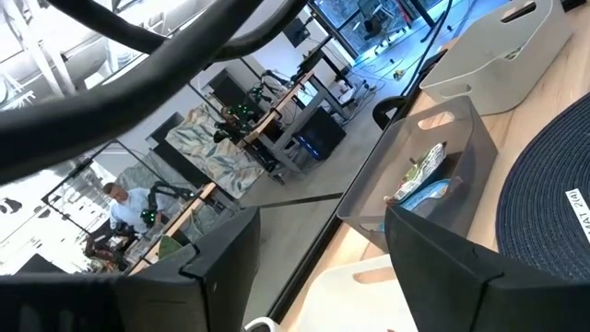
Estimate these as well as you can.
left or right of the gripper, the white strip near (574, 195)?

right

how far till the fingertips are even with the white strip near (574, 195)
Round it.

6 in

